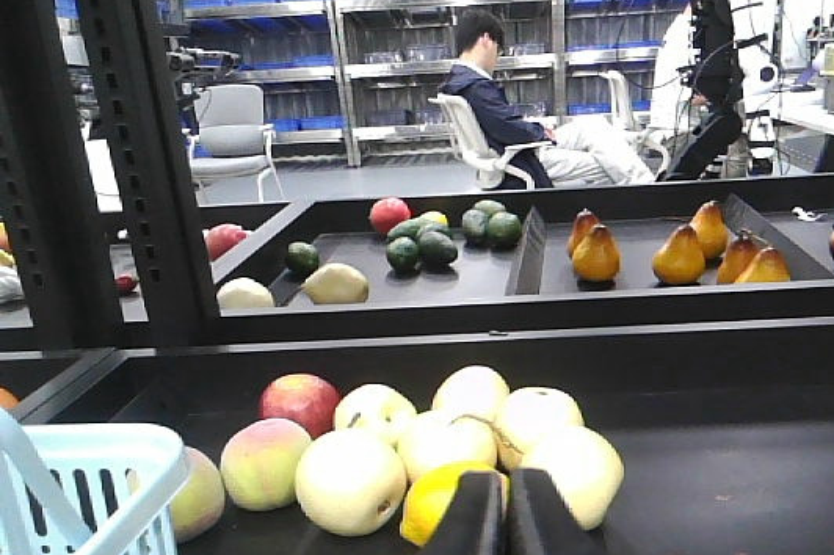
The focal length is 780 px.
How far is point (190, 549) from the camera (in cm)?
61.5
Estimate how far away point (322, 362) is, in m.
0.82
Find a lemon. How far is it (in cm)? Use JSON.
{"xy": [427, 502], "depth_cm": 56.3}
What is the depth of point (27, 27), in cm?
79.3
